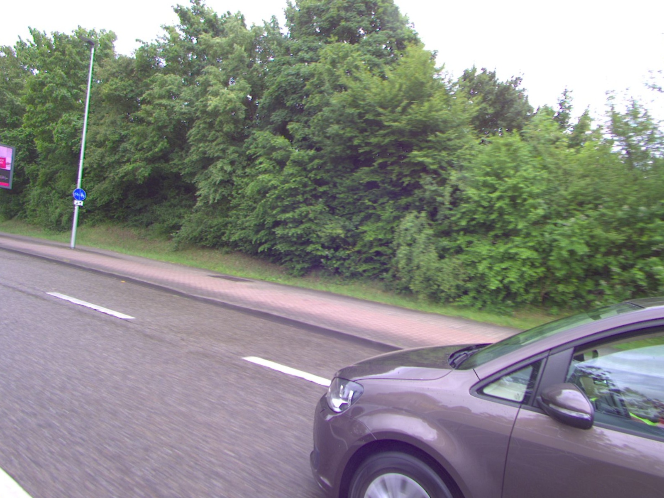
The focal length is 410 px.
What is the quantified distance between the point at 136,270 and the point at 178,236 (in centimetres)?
826

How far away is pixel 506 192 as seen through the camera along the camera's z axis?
529 inches

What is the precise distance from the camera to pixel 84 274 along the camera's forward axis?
13.7 metres

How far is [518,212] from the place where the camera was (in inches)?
526

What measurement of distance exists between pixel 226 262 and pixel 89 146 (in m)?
11.3

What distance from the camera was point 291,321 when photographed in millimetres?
8949

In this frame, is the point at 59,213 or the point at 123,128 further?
the point at 59,213

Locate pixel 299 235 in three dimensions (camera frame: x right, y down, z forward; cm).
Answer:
(-133, -53, 1724)

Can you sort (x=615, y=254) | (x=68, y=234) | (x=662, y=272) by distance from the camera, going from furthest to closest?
(x=68, y=234), (x=615, y=254), (x=662, y=272)

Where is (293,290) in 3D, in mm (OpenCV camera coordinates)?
(-1391, 1432, 14810)

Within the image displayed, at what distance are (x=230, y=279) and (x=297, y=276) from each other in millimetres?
3494

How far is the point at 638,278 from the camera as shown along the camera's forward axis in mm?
11005

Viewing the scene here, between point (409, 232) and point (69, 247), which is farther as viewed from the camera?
point (69, 247)

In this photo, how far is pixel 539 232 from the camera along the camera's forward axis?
12819 mm

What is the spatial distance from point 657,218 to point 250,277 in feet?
47.8

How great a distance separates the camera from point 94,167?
24.0 metres

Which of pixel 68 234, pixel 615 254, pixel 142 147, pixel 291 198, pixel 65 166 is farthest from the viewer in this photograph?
pixel 65 166

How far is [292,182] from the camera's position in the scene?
17416mm

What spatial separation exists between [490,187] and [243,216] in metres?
11.7

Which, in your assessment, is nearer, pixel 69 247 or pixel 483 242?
pixel 483 242

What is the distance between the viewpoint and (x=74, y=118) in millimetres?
28046

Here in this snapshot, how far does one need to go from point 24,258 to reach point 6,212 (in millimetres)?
28916

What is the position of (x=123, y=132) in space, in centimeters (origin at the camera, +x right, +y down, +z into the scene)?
(-1183, -637, 2409)
